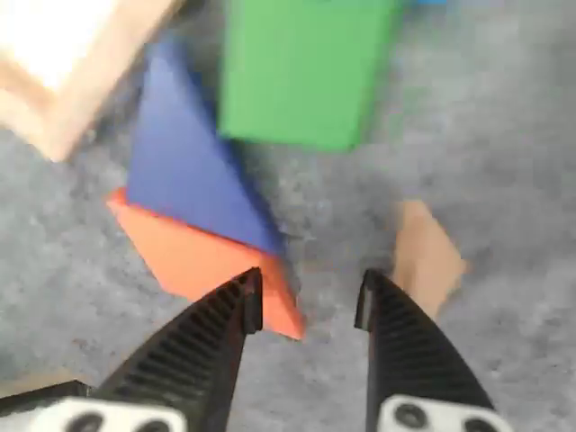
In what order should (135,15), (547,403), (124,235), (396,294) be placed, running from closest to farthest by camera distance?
(135,15) < (396,294) < (124,235) < (547,403)

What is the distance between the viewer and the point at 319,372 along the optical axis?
154mm

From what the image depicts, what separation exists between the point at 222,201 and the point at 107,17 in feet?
0.167

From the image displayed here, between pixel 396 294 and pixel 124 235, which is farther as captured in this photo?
pixel 124 235

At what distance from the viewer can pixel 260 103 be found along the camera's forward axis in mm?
98

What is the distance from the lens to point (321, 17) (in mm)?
89

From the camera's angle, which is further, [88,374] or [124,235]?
[88,374]

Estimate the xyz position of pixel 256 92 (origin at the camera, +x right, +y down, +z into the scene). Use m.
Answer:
(-0.006, -0.028, 0.097)

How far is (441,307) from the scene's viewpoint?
5.31 inches

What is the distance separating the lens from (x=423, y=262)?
0.125 m

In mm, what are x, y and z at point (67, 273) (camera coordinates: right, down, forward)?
(-74, 21, 140)

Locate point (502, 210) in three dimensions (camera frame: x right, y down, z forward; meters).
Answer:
(0.062, 0.000, 0.117)

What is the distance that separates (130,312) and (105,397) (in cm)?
7.4

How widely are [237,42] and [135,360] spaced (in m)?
0.072

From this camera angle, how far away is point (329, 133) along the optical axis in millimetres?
100

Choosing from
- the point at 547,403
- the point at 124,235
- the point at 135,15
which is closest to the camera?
the point at 135,15

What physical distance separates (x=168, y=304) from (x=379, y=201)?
81 millimetres

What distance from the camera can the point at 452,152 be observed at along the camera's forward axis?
0.360 ft

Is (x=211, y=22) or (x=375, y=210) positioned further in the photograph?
(x=375, y=210)

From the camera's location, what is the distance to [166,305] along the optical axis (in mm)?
145

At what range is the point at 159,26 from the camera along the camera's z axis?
0.092 m

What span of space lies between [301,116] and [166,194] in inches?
1.73

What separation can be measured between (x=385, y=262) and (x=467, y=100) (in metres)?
0.053
